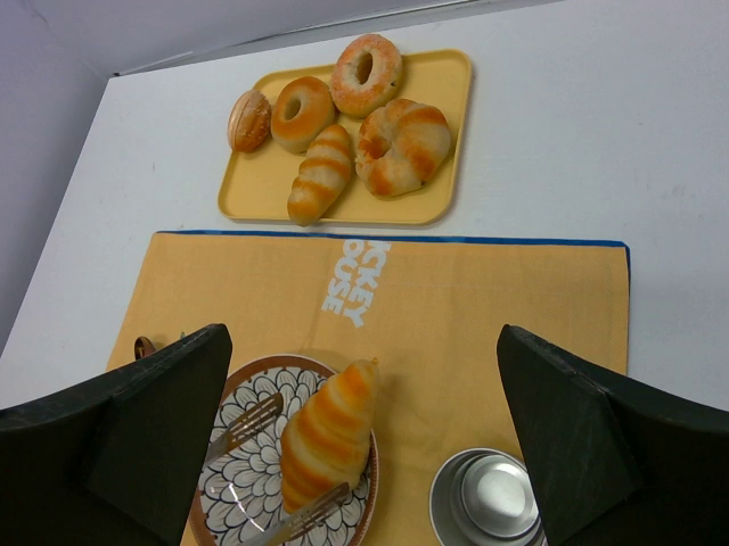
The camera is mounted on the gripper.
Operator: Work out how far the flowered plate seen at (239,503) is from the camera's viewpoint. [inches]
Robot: 17 in
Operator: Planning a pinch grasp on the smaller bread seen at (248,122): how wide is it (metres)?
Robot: 0.05 m
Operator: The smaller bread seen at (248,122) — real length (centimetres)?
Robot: 8 cm
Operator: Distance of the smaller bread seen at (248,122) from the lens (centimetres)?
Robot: 56 cm
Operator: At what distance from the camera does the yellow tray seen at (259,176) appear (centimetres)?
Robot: 58 cm
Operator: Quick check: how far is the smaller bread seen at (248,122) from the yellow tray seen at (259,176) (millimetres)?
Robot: 68 mm
